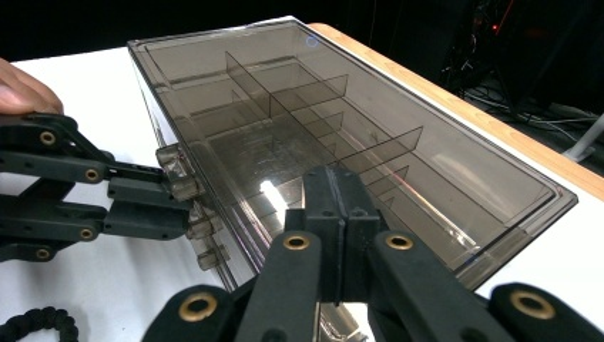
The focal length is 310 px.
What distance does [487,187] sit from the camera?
0.161 metres

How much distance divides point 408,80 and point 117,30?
2.437 ft

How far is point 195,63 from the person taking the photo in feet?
0.756

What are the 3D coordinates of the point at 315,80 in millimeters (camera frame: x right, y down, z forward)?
(12, -75, 259)

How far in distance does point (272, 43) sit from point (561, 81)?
2.072m

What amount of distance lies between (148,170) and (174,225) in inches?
1.27

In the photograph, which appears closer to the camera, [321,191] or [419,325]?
[419,325]

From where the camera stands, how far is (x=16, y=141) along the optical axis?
125 mm

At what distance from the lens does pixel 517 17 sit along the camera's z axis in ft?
5.380

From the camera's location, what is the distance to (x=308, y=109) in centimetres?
22.6

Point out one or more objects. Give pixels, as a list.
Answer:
- box (342, 143)

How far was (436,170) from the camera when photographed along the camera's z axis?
185mm

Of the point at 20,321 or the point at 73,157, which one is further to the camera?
the point at 20,321

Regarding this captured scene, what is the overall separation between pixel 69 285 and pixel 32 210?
6.5cm

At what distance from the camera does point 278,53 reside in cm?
26.5

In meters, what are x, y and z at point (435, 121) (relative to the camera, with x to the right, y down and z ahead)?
(0.077, -0.028, 0.178)

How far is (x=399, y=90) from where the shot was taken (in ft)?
0.636

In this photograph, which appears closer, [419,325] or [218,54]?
[419,325]
